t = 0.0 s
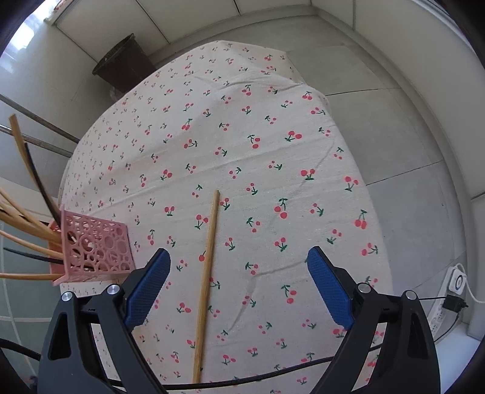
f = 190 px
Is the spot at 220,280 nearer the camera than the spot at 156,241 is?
yes
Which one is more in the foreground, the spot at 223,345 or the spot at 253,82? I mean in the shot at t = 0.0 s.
the spot at 223,345
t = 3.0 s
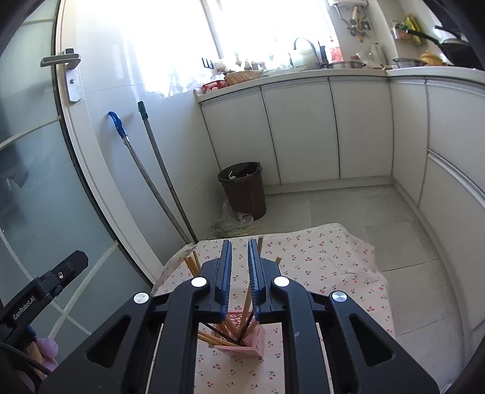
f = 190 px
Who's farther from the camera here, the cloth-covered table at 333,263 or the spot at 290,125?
the spot at 290,125
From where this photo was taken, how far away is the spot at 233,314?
about 11.3 inches
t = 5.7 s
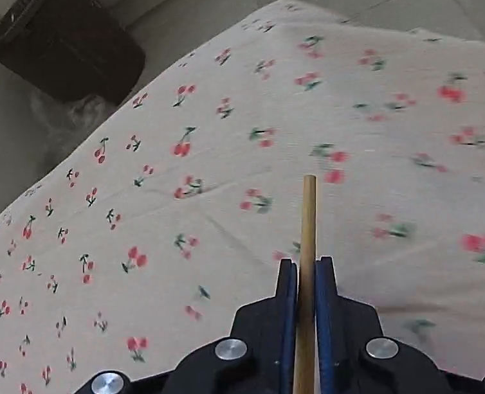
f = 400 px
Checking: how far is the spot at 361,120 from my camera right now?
about 6.1 inches
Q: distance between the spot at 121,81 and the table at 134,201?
about 24.5 inches
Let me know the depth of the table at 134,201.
about 8.4 inches
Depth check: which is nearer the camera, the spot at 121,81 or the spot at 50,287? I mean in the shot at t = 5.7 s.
the spot at 50,287
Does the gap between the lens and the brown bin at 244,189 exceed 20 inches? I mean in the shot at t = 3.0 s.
yes
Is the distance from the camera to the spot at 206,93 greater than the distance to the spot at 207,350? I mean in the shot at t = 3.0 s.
yes
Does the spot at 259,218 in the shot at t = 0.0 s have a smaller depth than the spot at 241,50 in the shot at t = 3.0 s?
yes
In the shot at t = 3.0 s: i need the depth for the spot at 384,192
about 38.0 inches
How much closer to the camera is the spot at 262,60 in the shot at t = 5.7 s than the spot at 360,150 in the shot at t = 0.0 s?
7.7 inches
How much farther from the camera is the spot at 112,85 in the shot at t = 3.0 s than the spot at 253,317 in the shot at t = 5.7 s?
15.0 inches
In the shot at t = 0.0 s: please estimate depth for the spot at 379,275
about 4.8 inches
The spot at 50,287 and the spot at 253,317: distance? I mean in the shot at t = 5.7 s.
about 7.3 inches
